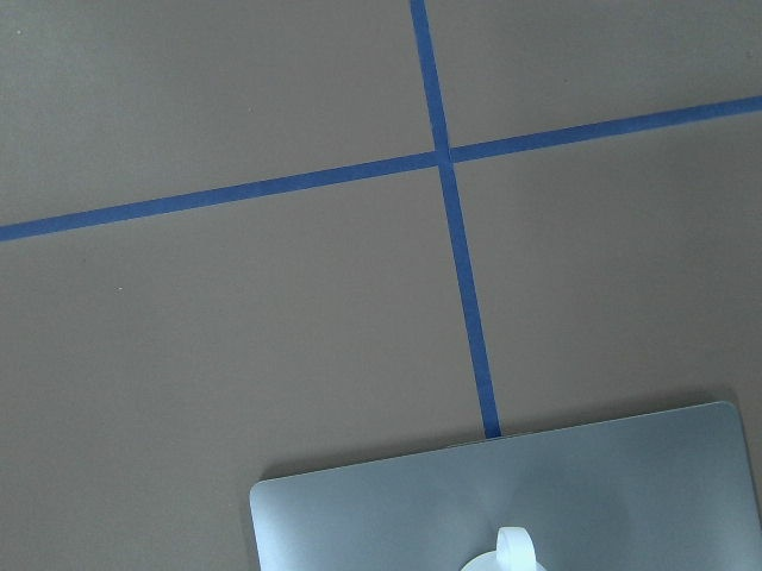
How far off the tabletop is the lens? It's 355 millimeters up.
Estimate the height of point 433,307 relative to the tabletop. Its height is 0 millimeters.
